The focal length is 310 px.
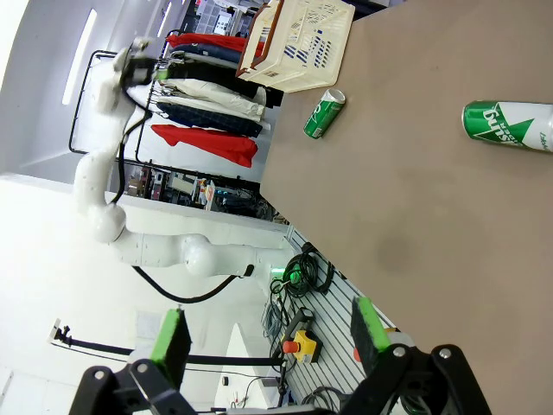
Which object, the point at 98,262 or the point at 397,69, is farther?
the point at 98,262

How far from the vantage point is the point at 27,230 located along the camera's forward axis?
1.678 metres

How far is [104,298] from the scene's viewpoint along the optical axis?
6.474ft

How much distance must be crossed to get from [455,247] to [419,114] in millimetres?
234

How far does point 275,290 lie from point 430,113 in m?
0.792

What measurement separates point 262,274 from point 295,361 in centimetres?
32.7

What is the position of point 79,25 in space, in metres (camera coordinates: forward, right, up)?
(2.321, -2.034, 1.947)

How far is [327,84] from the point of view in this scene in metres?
0.795

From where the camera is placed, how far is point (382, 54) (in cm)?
58.2

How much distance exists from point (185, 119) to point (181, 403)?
2.167 m

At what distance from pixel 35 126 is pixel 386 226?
3002mm

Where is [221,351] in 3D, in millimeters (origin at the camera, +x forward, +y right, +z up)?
(2408, -461, -1153)

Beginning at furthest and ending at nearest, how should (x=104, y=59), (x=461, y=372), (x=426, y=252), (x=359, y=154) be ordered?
(x=104, y=59), (x=359, y=154), (x=426, y=252), (x=461, y=372)

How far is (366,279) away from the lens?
533 millimetres

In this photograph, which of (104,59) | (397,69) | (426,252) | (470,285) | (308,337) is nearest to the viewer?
(470,285)

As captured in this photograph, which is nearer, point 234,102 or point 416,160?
point 416,160

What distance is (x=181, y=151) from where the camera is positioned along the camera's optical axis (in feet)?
8.843

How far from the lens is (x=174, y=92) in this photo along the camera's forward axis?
1.937 m

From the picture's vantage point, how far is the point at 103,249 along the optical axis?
1.908 meters

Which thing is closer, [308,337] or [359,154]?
[359,154]

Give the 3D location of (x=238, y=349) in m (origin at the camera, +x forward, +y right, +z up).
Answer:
(1.244, -0.162, -0.583)

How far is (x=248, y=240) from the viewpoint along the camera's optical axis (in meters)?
2.272

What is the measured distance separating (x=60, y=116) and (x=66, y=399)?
279.2 cm
